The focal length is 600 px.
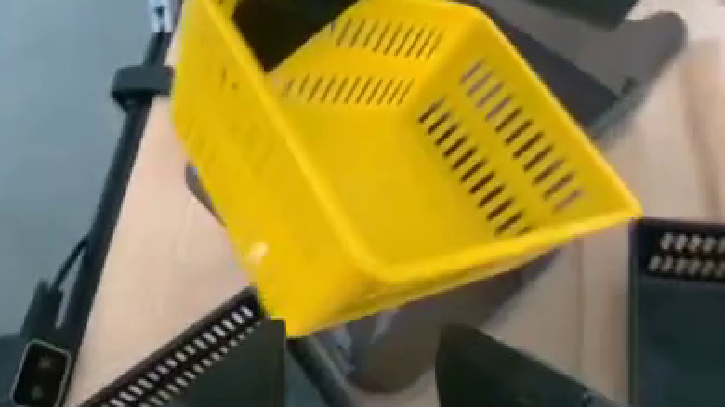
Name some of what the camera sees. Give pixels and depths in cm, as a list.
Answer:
- lifted yellow basket (391,142): 27.8 cm

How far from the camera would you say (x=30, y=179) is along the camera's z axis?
5.264ft

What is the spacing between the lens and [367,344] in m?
0.39

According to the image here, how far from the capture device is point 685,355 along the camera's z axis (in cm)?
36.1

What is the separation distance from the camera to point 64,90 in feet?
5.72

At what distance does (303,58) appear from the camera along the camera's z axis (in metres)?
0.24

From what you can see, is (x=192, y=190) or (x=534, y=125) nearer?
(x=534, y=125)

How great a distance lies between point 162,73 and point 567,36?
0.33m

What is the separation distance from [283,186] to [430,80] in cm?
13.2

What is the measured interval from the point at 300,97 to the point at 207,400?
0.20 metres

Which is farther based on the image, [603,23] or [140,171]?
[140,171]

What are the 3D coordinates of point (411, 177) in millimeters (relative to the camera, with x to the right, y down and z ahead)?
(21, -11, 269)

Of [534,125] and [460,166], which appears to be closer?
[534,125]

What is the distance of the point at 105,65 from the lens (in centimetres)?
176.0

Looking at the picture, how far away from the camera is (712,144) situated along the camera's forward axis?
42.3 centimetres

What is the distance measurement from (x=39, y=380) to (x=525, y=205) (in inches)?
12.89

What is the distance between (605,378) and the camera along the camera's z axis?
364 millimetres

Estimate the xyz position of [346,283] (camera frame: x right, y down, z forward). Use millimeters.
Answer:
(-4, 21, 156)
